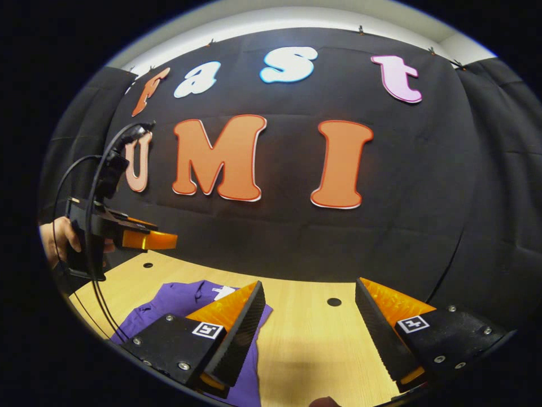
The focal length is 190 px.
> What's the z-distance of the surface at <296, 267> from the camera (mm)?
~633 millimeters
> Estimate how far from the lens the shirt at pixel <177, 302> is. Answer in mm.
~450 millimeters
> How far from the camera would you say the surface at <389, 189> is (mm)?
~472 millimeters
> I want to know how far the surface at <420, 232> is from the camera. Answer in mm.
~476 millimeters
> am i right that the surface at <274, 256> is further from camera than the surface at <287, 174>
Yes
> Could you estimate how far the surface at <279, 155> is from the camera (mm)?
~510 millimeters
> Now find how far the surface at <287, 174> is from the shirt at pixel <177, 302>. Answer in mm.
~594 millimeters
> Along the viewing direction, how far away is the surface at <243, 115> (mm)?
~491 millimeters
